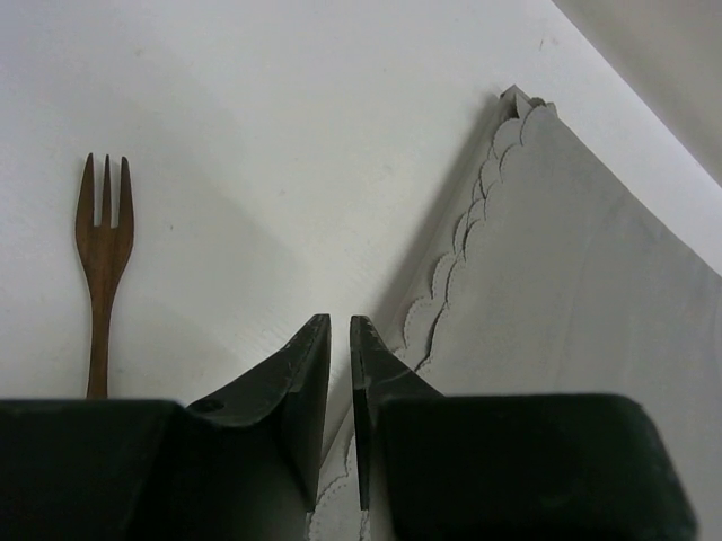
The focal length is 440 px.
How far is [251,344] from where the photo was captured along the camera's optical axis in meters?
0.216

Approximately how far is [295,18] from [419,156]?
119mm

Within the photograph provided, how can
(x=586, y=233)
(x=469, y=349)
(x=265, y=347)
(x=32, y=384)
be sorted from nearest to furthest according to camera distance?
1. (x=32, y=384)
2. (x=265, y=347)
3. (x=469, y=349)
4. (x=586, y=233)

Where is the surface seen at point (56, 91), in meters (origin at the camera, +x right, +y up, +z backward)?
(-0.147, 0.089, -0.209)

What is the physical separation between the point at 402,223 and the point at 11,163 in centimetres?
19.8

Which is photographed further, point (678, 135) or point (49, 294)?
point (678, 135)

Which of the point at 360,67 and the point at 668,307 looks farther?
the point at 668,307

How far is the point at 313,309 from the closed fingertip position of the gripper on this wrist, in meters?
0.089

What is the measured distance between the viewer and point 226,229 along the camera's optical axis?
227 mm

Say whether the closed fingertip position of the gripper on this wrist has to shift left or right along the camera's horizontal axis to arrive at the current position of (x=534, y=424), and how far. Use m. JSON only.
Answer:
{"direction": "right", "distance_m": 0.019}

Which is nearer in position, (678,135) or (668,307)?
(668,307)

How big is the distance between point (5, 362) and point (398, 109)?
0.841 feet

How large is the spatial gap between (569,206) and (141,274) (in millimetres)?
287

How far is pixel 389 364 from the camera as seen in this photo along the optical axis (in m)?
0.099

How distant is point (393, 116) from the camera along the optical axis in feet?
0.973

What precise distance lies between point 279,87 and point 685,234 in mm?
394

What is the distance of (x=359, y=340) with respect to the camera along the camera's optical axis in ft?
0.386

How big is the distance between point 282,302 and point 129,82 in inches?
5.45

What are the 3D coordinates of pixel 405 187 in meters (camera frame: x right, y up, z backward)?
(0.027, 0.057, -0.284)

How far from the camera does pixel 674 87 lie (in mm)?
458

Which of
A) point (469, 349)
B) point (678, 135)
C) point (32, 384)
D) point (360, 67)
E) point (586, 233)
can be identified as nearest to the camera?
point (32, 384)

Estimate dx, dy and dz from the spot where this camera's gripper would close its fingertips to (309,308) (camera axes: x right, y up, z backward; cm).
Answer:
(-2.3, -0.1, -8.5)

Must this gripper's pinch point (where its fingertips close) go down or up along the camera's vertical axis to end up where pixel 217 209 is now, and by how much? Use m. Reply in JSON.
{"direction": "up", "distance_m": 0.051}

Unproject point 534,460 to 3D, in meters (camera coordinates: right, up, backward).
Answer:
(0.012, -0.013, -0.031)

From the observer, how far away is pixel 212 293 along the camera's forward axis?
215mm

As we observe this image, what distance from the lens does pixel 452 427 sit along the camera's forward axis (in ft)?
0.107

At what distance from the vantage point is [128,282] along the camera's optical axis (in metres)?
0.200
